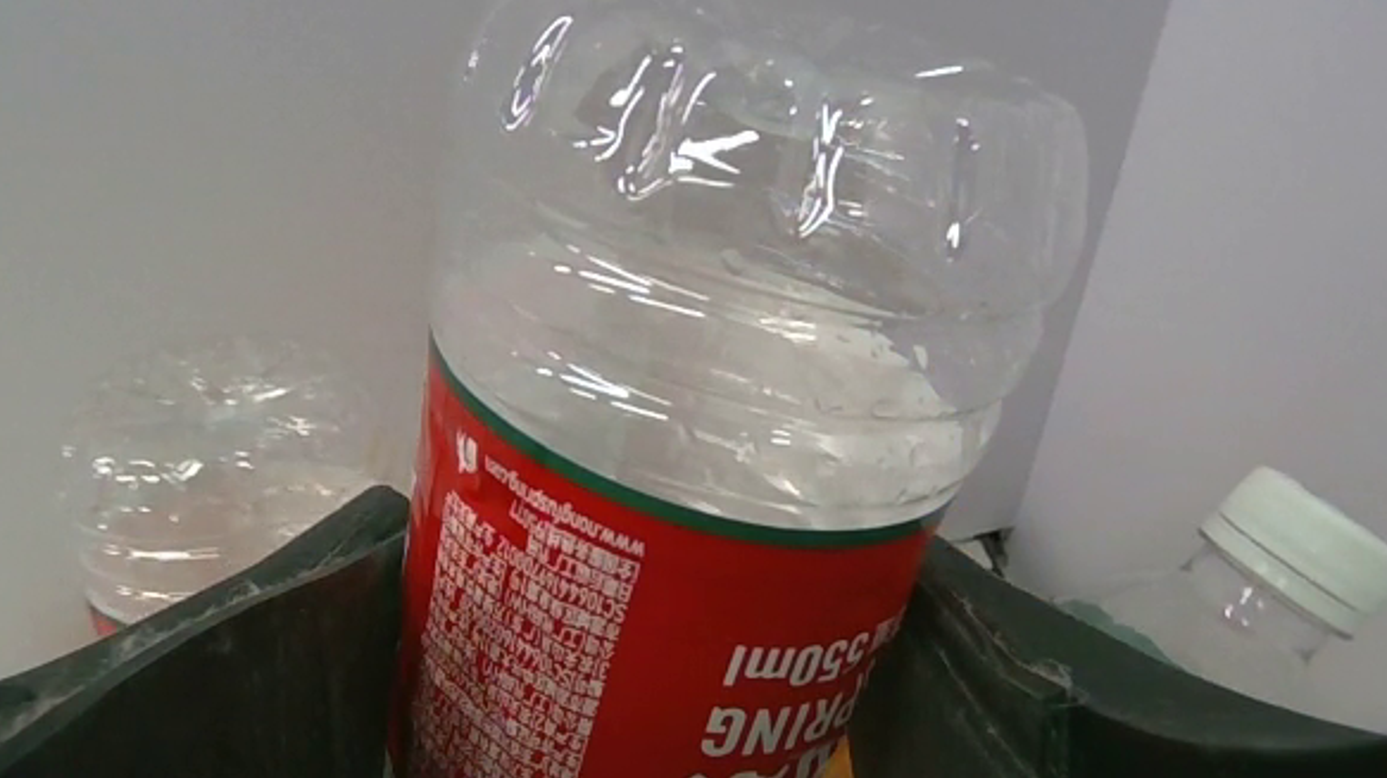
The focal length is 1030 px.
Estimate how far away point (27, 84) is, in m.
0.325
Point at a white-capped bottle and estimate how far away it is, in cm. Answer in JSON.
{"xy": [1307, 541], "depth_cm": 17.3}
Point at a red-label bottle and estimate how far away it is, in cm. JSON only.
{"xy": [688, 541], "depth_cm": 8.2}
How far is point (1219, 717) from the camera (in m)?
0.071
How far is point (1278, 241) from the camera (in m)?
0.381
